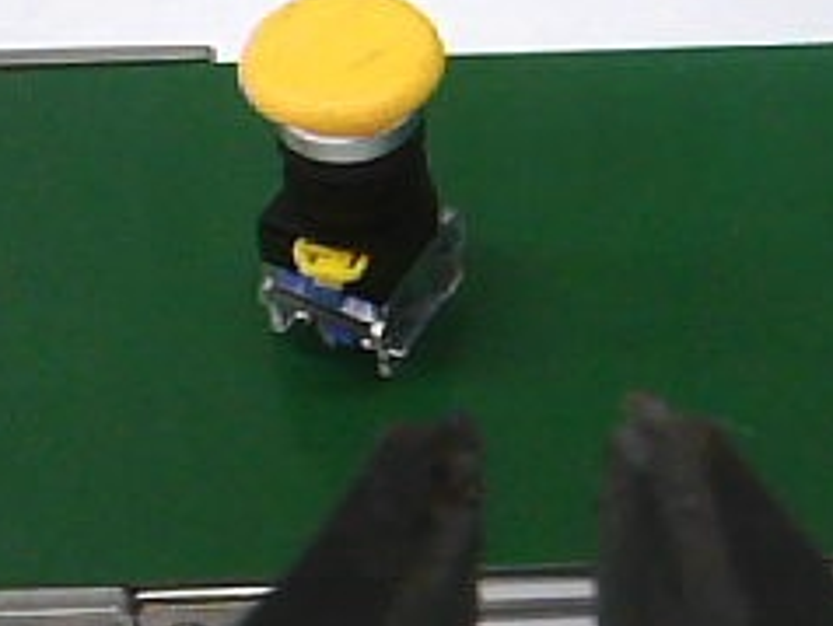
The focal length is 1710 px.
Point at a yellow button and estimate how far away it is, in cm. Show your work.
Position in the image: (344, 64)
Endpoints: (243, 62), (442, 62)
Span in the image = 442 - 243 = 199 px
Physical span ≈ 3.7 cm
Distance = focal length * physical span / span in the image = 1710 * 3.7 / 199 = 31.8 cm
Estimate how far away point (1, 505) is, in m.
0.34
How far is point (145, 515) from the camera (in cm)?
33.3
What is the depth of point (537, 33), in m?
0.54
